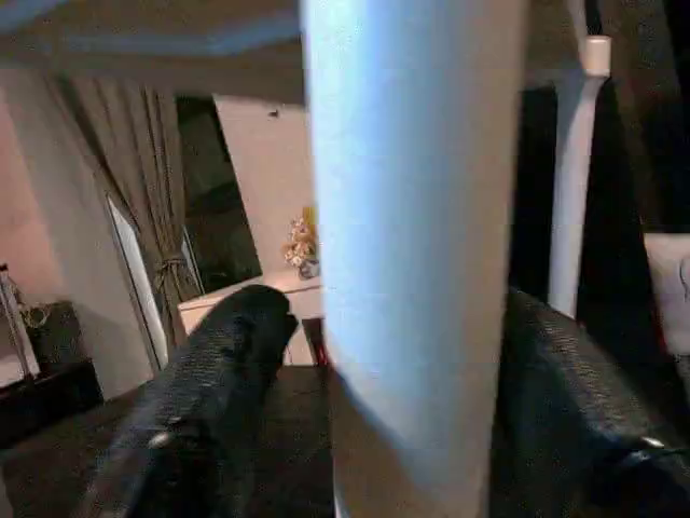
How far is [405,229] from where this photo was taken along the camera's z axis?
0.07 meters

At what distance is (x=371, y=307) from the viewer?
7.4 centimetres

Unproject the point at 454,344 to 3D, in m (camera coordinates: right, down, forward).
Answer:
(0.019, 0.014, 0.074)

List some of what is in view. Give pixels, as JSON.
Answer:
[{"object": "dark doorway", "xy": [217, 194]}, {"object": "cord", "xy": [170, 262]}]

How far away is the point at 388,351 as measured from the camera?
0.244 feet

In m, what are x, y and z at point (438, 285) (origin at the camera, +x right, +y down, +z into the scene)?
(0.016, 0.004, 0.071)

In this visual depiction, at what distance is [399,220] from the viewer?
6.9 centimetres

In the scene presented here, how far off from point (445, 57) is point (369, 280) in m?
0.04

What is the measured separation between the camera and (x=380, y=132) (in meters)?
0.07

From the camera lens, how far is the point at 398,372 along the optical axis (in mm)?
75

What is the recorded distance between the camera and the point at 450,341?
74mm

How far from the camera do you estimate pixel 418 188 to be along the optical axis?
67mm

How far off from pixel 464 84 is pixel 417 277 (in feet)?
0.10
